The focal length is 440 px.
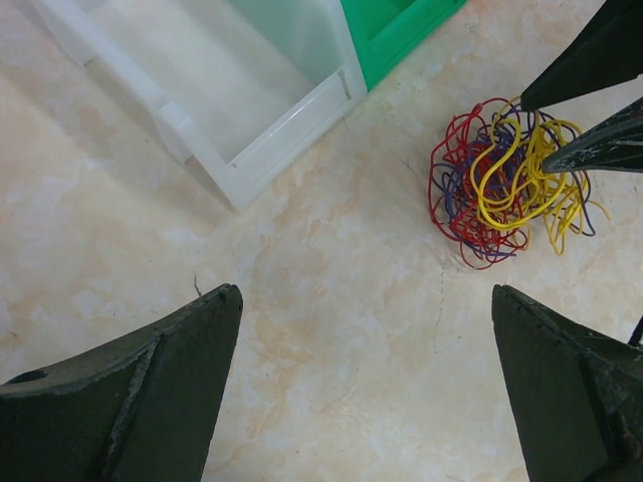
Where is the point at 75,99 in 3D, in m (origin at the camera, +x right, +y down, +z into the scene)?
(-0.157, -0.091, 0.295)

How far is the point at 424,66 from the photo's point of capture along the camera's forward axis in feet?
1.12

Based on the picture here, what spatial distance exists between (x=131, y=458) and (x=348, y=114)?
0.28 meters

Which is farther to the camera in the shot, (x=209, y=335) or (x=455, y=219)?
(x=455, y=219)

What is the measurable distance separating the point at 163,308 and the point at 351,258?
4.91 inches

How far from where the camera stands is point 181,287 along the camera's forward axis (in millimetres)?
284

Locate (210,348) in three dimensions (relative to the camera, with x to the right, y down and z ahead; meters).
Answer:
(-0.031, 0.030, 0.125)

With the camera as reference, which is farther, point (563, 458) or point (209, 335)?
point (209, 335)

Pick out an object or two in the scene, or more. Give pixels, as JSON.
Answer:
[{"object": "cables", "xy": [504, 186]}]

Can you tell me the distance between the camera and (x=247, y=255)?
293mm

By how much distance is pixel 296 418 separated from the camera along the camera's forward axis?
28.0 centimetres

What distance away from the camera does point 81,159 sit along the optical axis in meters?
0.29

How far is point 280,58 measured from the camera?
31.9cm

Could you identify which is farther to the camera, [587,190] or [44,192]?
[587,190]

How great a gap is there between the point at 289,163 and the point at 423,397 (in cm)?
18.2

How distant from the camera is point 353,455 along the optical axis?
0.28m

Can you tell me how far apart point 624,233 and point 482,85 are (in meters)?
0.17

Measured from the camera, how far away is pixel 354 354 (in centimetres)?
29.3
